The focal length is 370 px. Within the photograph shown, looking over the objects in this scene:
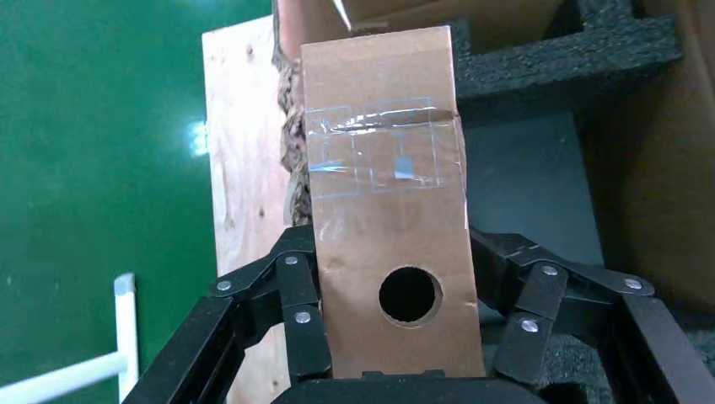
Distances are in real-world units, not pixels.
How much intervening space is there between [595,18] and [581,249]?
0.748 ft

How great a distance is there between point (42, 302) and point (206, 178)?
30.5 cm

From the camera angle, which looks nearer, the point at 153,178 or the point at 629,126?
the point at 629,126

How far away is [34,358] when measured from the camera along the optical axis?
0.507 metres

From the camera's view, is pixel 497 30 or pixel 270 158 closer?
pixel 497 30

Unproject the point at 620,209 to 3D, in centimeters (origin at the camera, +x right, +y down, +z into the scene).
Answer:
(26.7, 0.3, 37.0)

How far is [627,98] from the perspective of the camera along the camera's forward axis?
343 mm

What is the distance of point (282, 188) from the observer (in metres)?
0.434

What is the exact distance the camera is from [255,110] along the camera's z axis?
45.0 centimetres

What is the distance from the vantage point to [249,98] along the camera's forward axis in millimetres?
452

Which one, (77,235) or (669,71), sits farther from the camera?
(77,235)

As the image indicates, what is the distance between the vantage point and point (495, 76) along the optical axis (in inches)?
12.36

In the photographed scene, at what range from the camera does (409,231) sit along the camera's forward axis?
0.413 ft

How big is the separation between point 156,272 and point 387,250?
0.444 m

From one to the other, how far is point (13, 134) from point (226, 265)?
39.9 cm

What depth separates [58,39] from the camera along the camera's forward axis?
20.60 inches

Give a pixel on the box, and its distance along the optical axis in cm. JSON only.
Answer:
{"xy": [384, 209], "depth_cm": 12.7}

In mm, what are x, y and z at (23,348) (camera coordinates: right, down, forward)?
(-470, 199, 511)
